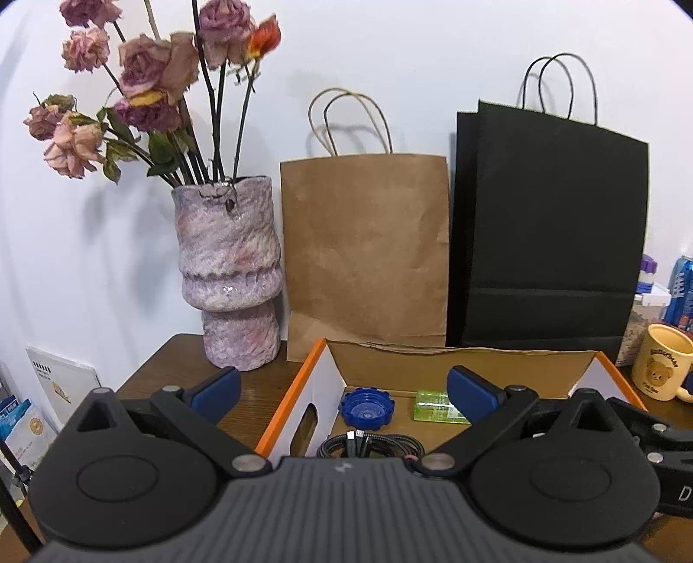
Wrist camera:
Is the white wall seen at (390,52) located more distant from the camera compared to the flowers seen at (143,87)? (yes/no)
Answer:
Yes
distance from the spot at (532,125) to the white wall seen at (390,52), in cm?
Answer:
~21.0 centimetres
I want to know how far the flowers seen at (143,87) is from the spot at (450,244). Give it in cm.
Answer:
~39.5 centimetres
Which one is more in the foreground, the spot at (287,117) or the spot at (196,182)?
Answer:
The spot at (196,182)
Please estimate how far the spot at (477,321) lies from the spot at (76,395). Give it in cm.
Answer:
~102.0 centimetres
